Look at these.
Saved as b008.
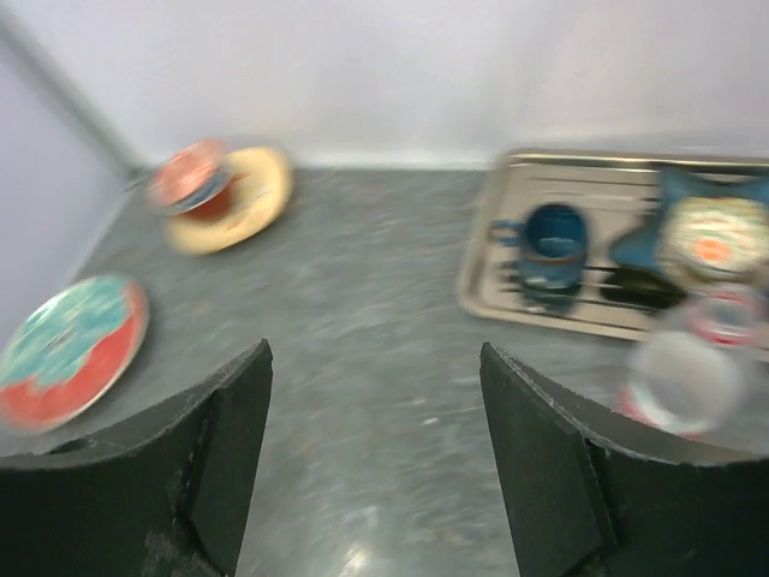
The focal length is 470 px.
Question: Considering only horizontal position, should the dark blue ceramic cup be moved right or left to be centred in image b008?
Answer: left

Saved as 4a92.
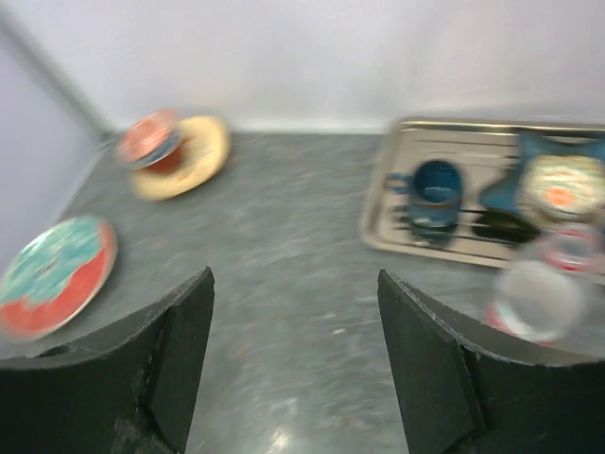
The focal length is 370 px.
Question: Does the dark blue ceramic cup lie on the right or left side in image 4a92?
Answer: right

